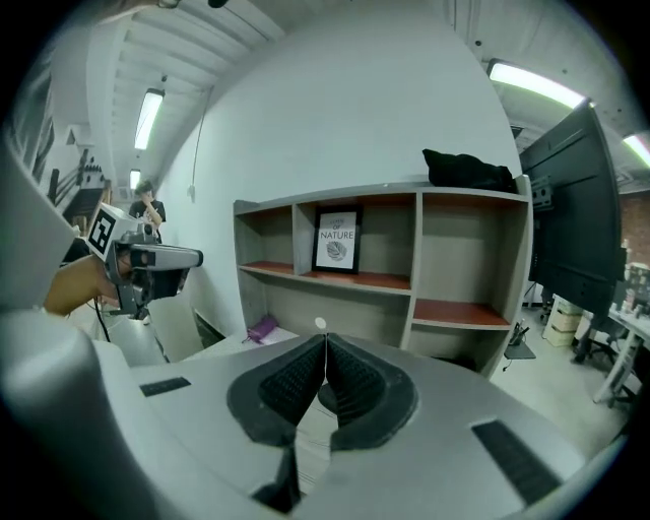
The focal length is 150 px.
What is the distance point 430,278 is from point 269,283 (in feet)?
2.084

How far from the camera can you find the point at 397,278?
39.1 cm

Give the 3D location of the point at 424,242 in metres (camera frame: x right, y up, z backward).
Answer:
(0.270, 0.049, -0.381)

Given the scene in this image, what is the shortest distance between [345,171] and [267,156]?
40.0cm

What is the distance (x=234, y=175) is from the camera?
0.726 metres

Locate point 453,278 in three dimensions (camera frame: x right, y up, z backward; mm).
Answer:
(353, -53, -353)

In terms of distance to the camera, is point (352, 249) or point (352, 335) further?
point (352, 335)

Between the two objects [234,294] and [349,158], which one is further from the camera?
[234,294]

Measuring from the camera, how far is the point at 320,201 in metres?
0.390

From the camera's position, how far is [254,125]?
24.21 inches

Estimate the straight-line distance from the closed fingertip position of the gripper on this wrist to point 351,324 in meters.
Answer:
0.461

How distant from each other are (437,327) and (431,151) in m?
0.481

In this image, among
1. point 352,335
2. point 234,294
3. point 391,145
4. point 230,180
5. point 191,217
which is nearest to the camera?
point 391,145

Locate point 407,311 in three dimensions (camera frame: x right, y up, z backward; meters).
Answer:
(0.187, -0.118, -0.318)

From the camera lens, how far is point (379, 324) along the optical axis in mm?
472

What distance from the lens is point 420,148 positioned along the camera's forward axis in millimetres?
339

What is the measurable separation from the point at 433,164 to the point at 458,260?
259mm

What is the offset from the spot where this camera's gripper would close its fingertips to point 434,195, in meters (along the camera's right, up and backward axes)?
(0.234, 0.188, -0.163)

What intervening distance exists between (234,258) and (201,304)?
905 millimetres

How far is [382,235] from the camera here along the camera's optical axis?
17.10 inches

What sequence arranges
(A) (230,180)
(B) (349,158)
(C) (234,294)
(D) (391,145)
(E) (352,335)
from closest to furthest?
(D) (391,145) → (B) (349,158) → (E) (352,335) → (A) (230,180) → (C) (234,294)

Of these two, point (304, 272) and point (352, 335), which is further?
point (352, 335)

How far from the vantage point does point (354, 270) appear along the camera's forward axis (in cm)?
44.1

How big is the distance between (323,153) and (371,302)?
0.530 metres

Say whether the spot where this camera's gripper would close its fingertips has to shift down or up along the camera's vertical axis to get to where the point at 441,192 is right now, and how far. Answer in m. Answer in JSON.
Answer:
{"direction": "up", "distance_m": 0.185}

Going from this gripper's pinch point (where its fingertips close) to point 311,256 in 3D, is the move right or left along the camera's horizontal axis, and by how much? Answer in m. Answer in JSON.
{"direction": "left", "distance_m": 0.041}

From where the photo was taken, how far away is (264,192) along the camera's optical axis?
0.624 metres
